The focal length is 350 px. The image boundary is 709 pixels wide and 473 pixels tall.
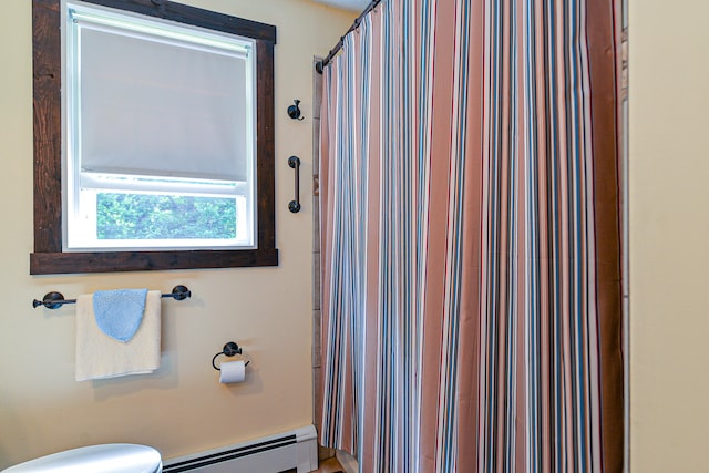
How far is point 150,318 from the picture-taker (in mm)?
1437

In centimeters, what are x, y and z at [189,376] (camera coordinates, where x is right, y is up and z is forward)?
(-74, -63, 158)

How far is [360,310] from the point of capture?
1422 millimetres

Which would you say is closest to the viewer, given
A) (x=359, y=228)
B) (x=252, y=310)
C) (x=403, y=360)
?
(x=403, y=360)

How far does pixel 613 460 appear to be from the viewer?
0.63 metres

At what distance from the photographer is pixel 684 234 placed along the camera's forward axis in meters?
0.34

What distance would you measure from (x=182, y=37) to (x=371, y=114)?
99 centimetres

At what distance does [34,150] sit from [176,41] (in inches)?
28.3

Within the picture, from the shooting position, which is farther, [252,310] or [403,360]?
[252,310]

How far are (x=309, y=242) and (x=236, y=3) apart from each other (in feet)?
3.85

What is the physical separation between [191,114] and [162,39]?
335 mm

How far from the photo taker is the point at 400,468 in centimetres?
117

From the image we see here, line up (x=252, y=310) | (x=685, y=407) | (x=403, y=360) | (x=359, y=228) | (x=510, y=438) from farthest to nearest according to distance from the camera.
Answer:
1. (x=252, y=310)
2. (x=359, y=228)
3. (x=403, y=360)
4. (x=510, y=438)
5. (x=685, y=407)

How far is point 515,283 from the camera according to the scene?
773 millimetres

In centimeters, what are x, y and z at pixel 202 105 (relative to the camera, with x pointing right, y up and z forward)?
(-69, 59, 160)

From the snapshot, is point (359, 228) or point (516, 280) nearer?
point (516, 280)

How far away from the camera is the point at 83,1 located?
141 centimetres

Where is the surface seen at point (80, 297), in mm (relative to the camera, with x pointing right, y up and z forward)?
(-1062, -236, 1366)

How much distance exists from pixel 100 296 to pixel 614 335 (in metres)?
1.63

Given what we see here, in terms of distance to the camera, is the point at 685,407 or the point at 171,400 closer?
the point at 685,407

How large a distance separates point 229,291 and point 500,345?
4.07 feet

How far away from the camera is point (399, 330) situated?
1.15 m

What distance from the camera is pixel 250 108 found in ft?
5.57
